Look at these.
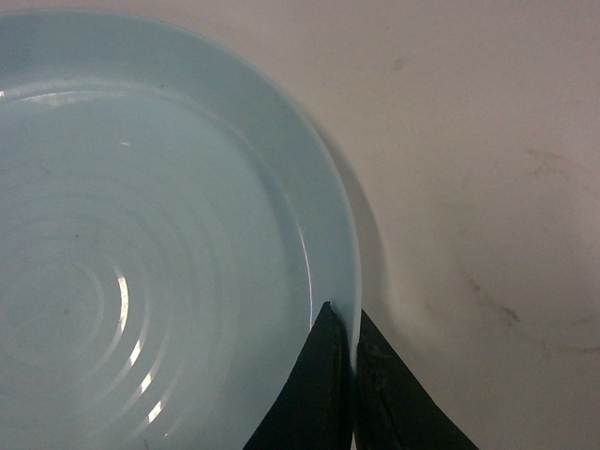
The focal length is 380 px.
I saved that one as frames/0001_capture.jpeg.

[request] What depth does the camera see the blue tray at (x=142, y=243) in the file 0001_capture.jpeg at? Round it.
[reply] Depth: 11 cm.
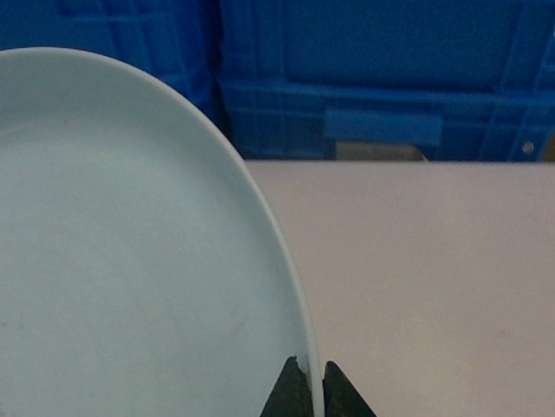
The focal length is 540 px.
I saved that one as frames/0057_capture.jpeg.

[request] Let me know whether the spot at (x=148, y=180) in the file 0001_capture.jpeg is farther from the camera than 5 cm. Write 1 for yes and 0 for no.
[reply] 1
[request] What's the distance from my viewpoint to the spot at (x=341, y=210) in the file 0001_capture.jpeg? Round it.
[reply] Close to 10 cm.
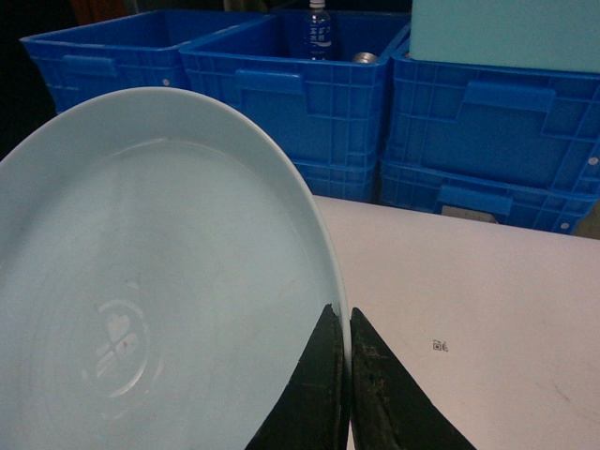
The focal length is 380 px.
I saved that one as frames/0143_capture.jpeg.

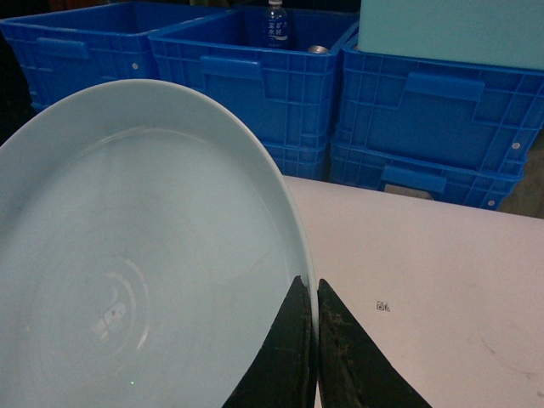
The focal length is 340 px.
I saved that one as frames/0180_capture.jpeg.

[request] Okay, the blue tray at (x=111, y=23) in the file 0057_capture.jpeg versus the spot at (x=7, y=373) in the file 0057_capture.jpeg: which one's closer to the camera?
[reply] The spot at (x=7, y=373) in the file 0057_capture.jpeg is closest.
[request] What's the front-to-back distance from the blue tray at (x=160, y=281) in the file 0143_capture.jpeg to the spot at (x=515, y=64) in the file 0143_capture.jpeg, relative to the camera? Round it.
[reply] The spot at (x=515, y=64) in the file 0143_capture.jpeg is farther by 33 cm.
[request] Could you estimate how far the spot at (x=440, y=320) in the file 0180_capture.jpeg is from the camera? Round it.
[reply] I'd say 39 cm.
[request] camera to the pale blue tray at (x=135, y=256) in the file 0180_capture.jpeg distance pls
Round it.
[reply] That's 14 cm.
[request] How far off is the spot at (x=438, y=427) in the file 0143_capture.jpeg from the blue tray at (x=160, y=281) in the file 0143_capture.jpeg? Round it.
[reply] Approximately 10 cm.
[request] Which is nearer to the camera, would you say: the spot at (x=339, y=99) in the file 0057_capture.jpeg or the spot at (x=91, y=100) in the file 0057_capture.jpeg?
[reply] The spot at (x=91, y=100) in the file 0057_capture.jpeg, it seems.
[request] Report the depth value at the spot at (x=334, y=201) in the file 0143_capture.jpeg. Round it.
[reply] 61 cm.
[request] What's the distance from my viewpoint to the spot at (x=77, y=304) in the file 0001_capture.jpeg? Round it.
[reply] The depth is 11 cm.
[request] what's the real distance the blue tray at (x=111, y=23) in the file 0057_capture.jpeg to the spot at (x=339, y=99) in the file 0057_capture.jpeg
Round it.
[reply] It comes to 20 cm.
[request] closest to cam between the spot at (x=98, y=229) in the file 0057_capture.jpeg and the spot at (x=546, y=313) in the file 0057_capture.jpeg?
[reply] The spot at (x=98, y=229) in the file 0057_capture.jpeg is nearer the lens.
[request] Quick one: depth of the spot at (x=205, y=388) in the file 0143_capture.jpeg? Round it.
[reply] It's 12 cm away.
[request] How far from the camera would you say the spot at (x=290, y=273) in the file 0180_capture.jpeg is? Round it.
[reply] 11 cm from the camera.
